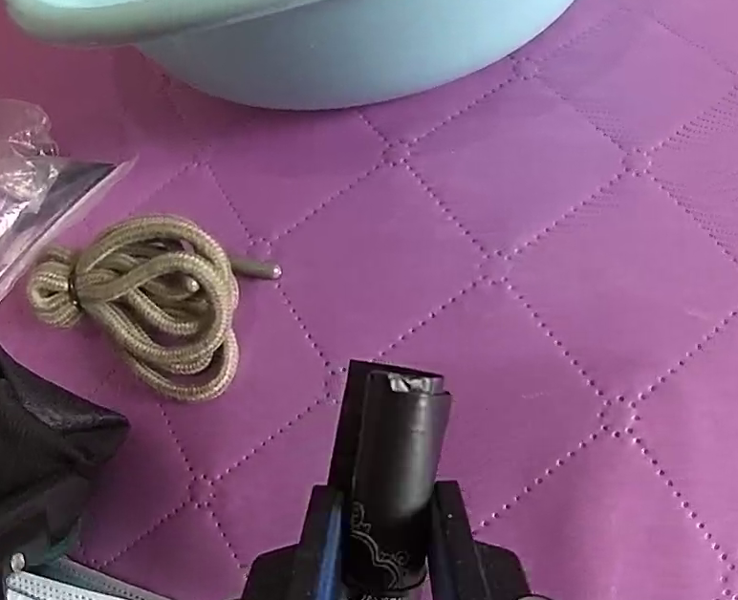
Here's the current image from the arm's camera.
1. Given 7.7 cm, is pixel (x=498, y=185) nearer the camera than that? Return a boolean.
false
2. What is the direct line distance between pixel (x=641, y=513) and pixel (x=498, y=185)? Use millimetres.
approximately 112 mm
